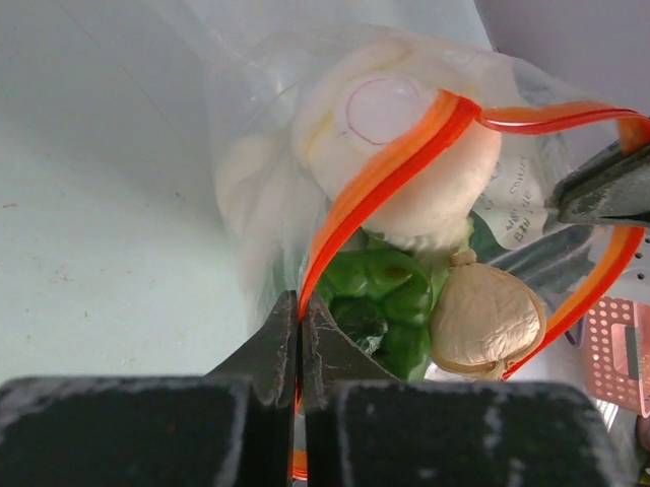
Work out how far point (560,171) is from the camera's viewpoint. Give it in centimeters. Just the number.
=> 17.7
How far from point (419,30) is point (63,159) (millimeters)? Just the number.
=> 395
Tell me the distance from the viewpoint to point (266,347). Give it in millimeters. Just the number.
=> 91
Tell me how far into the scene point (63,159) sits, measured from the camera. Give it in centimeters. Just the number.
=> 28.2
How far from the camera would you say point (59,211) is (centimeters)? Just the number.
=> 28.1
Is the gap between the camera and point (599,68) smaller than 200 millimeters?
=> No.
